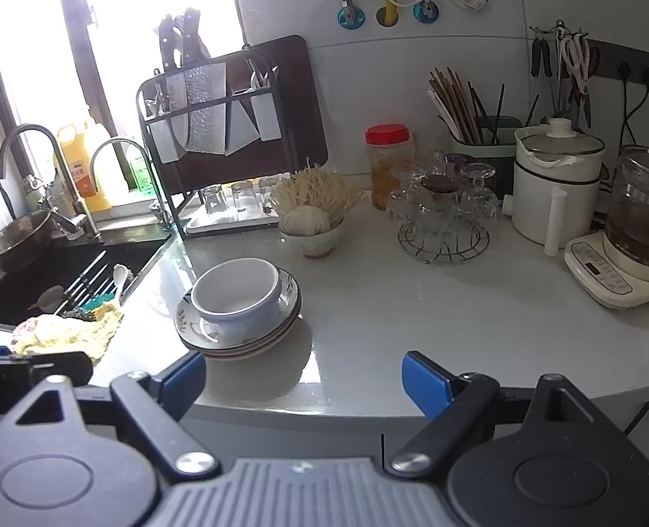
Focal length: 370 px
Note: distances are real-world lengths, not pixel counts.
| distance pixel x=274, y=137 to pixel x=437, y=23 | 425 mm |
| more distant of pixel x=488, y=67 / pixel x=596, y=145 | pixel x=488, y=67 |
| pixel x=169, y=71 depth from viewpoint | 587 mm |
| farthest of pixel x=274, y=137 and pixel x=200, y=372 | pixel x=274, y=137 |
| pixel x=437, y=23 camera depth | 619 mm |
